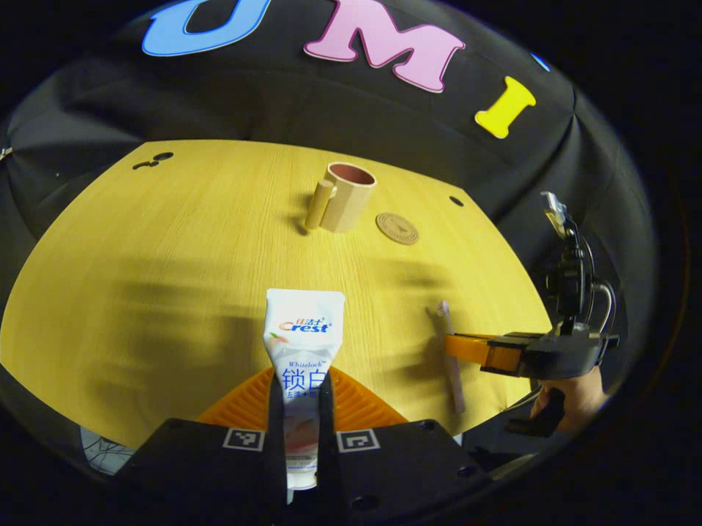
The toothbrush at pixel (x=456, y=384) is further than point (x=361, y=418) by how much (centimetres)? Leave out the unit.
17.5
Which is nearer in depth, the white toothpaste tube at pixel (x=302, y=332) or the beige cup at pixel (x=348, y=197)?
white toothpaste tube
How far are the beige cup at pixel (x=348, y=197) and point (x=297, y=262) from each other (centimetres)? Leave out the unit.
13.1
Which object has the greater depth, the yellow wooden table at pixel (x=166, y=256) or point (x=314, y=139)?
point (x=314, y=139)
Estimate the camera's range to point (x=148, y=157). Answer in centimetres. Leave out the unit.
36.0
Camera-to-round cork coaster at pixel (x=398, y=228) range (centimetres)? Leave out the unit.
45.5
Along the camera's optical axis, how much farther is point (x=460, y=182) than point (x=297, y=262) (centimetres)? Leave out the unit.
44.9
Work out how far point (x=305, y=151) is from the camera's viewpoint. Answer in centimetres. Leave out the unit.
58.1
